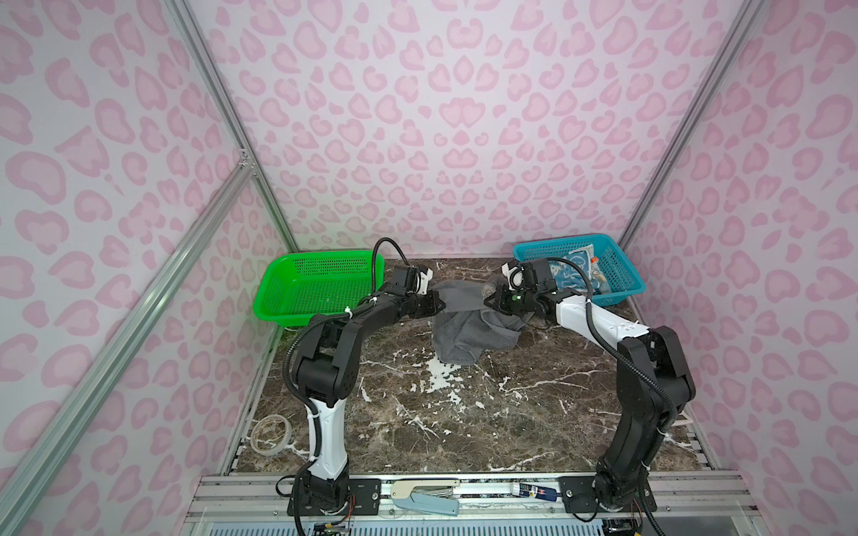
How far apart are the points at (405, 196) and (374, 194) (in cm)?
9.9
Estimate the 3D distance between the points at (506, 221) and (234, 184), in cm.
81.5
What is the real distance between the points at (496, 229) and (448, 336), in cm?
43.7
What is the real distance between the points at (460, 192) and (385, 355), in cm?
55.4
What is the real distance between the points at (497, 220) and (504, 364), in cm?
48.9
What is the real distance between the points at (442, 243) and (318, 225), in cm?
43.9
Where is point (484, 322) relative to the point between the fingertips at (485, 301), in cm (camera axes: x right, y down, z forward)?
-0.8, 5.4, -3.2
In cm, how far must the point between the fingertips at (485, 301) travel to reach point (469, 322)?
8.4
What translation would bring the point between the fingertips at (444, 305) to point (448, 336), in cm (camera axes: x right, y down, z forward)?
1.2, 9.0, -1.0
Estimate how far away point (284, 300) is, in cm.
111.0
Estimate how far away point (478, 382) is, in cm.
92.5
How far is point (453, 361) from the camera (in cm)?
95.3
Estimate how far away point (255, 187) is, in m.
1.00
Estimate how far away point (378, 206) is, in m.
1.10
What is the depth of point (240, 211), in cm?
94.1
